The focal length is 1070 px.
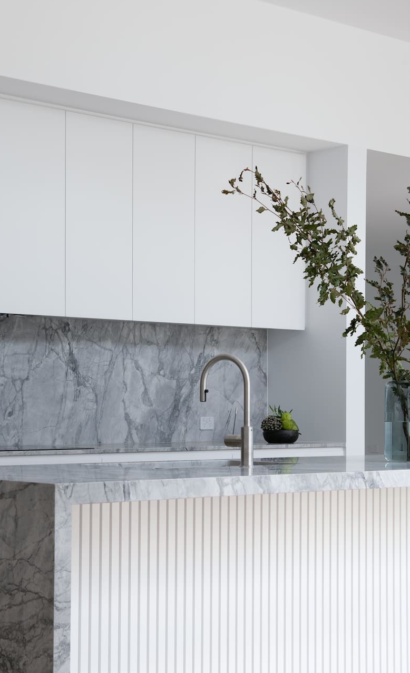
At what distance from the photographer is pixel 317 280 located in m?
5.70

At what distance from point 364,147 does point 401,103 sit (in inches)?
15.4

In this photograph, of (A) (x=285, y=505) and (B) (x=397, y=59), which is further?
(B) (x=397, y=59)

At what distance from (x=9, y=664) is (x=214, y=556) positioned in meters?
0.74

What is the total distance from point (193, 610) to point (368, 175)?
12.8 ft

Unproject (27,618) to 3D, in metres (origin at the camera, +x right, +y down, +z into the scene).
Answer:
(-0.38, 0.60, 2.27)

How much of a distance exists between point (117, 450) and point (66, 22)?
71.4 inches

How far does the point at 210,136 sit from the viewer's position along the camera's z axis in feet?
17.4

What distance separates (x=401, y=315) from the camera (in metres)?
3.27

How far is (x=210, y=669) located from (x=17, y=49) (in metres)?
2.64

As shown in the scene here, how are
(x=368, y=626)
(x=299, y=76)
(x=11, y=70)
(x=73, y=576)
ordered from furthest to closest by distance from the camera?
(x=299, y=76), (x=11, y=70), (x=368, y=626), (x=73, y=576)

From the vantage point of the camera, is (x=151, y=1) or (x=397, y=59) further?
(x=397, y=59)

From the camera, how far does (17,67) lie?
4.32 metres

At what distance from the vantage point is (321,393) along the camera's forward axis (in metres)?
5.59

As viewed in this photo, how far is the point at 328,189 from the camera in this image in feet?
18.3

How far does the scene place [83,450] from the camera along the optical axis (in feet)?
14.9

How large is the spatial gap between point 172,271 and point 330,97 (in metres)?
1.22

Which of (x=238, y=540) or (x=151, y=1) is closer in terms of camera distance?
(x=238, y=540)

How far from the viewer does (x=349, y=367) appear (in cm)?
547

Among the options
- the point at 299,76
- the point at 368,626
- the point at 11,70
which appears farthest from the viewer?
the point at 299,76

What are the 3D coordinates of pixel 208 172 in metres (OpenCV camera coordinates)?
(0.02, -0.81, 5.30)

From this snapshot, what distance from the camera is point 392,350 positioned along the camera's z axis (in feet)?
10.6

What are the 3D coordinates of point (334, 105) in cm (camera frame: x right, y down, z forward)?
(65, -117, 543)
